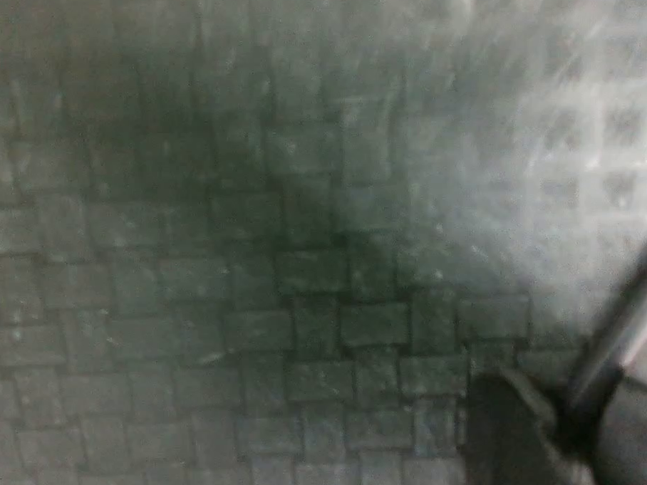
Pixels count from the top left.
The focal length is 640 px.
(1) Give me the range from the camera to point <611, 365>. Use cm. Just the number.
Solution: 11.2
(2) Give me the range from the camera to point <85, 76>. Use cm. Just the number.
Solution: 10.4
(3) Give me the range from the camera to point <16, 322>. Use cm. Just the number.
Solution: 11.5
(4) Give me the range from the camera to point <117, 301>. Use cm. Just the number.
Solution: 11.3
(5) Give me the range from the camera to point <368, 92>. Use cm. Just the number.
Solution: 10.4
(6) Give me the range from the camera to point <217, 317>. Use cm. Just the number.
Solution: 11.4
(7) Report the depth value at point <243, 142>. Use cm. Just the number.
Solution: 10.6
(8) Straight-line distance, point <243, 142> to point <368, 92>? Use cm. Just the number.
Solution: 2.2
